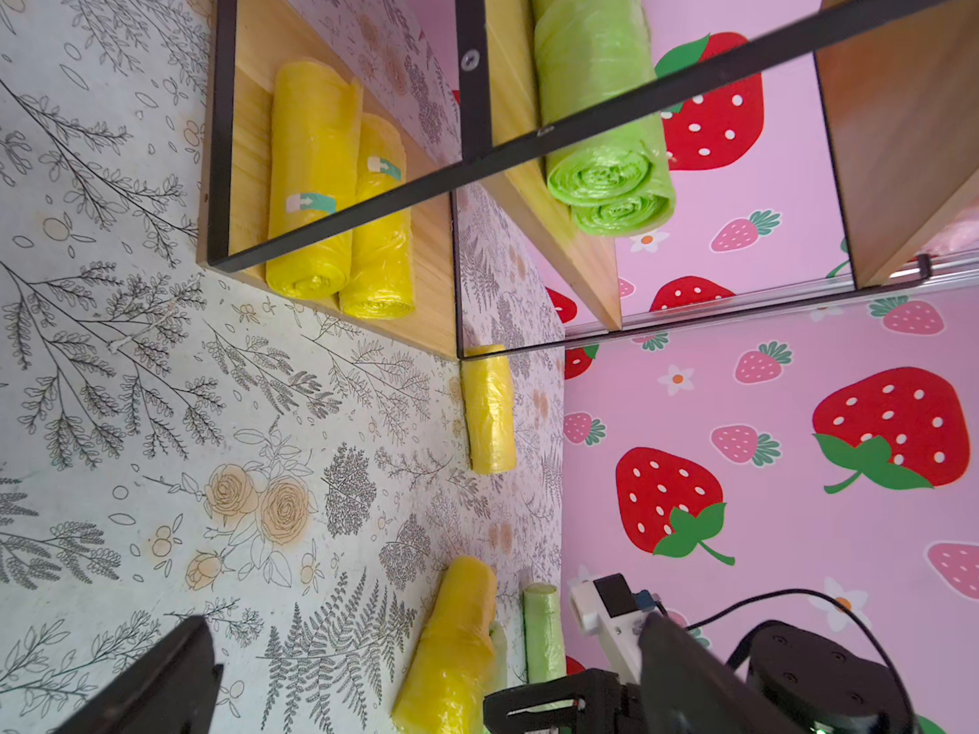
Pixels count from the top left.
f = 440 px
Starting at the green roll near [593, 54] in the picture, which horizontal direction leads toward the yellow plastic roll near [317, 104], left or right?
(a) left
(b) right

a

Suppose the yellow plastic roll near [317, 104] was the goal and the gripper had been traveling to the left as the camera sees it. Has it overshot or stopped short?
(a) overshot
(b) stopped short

b

